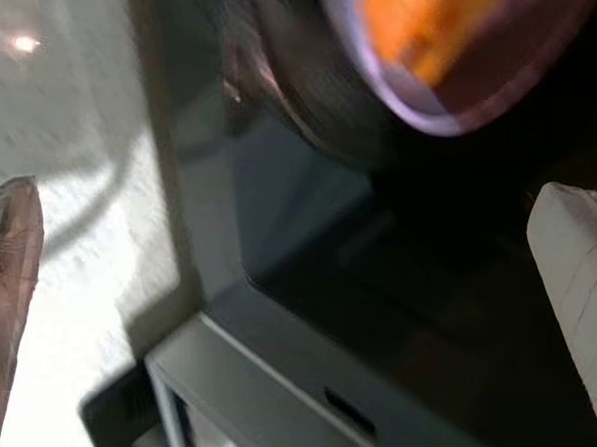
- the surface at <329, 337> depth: 22.9 cm
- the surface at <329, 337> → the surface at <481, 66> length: 10.8 cm
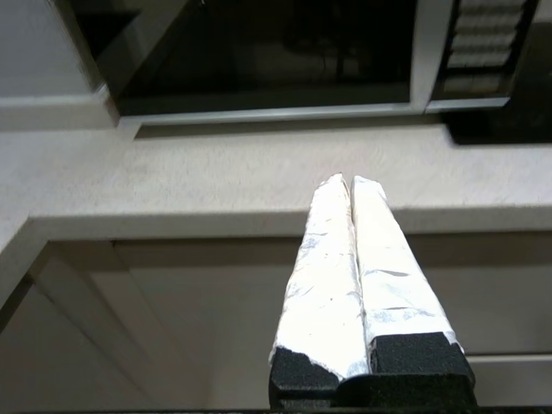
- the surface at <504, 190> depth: 36.2 cm
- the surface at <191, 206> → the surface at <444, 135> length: 30.8 cm
